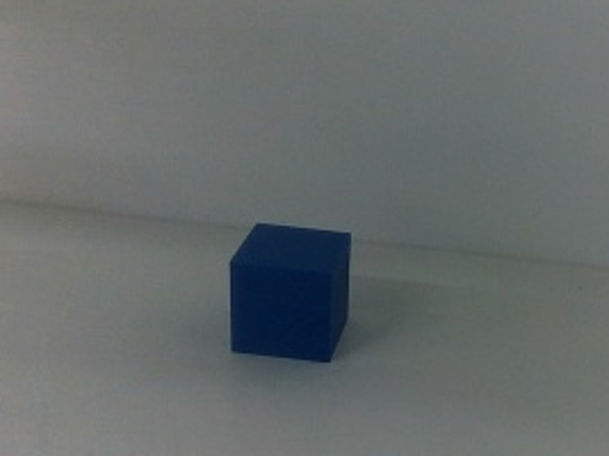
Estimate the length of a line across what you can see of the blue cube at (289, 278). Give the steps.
Physical span ≈ 6.7 cm
Edge pixels: (281, 357), (295, 230)
Span in the image = √((295 − 281)² + (357 − 230)²) = 128 px
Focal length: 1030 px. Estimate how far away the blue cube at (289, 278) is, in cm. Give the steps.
Distance = focal length × physical span ÷ span in the image = 1030 × 6.7 ÷ 128 = 53.9 cm
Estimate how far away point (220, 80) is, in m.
0.634
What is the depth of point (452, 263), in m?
0.645
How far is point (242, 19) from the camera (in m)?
0.617
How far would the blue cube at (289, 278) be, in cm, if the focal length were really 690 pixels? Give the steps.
Distance = focal length × physical span ÷ span in the image = 690 × 6.7 ÷ 128 = 36.1 cm
